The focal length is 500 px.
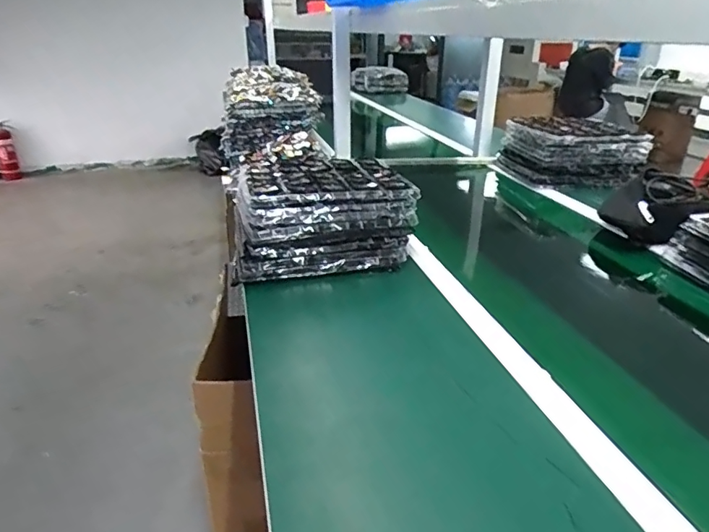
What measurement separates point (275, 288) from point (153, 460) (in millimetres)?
819

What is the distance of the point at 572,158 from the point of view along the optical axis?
1212 millimetres

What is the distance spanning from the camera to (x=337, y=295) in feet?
2.60

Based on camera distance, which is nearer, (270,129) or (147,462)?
(147,462)

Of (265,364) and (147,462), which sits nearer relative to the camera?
(265,364)

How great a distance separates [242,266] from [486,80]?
998mm

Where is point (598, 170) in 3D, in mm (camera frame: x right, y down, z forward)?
(608, -237, 1243)

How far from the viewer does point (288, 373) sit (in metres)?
0.60

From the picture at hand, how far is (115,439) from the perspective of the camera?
134.1 cm

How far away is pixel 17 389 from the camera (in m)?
1.48

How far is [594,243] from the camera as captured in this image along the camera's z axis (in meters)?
1.05

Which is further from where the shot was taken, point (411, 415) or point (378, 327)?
point (378, 327)

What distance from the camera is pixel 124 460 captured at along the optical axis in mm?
1314

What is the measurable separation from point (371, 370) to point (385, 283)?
0.22 metres

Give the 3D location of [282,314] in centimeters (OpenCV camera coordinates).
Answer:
(-10.6, 7.1, 73.7)

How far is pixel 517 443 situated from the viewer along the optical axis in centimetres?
49.8

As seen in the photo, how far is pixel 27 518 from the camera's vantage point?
1.22 m

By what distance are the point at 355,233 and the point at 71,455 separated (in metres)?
1.06

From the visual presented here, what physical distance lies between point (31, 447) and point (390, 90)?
219.3 cm

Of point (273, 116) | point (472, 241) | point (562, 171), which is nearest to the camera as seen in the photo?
point (562, 171)

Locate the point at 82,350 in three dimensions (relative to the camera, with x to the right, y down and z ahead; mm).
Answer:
(-814, 252, 1492)

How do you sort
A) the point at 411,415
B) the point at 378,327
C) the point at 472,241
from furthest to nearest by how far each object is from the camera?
the point at 472,241
the point at 378,327
the point at 411,415

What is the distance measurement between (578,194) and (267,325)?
2.998 ft
